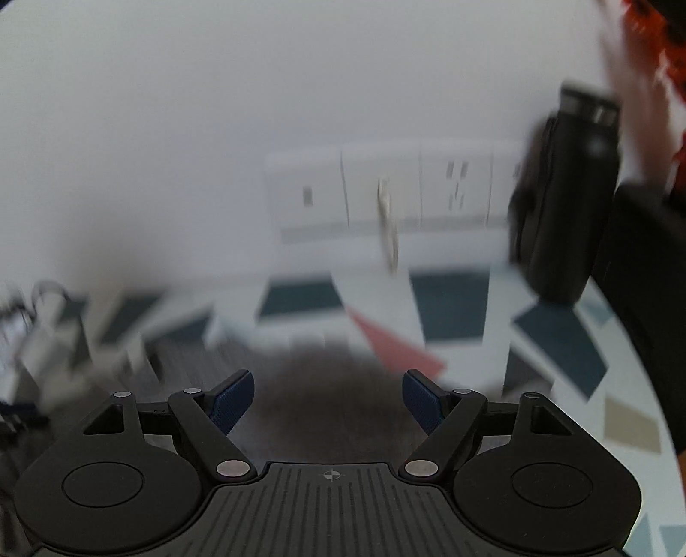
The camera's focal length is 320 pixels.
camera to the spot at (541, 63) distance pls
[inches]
8.1 inches

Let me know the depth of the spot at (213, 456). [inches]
2.4 inches

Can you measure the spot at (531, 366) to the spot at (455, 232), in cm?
17.6 centimeters

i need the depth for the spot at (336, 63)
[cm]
24.1 centimeters

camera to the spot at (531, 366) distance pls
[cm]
25.6 centimeters

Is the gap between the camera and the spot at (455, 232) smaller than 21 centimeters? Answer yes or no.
No

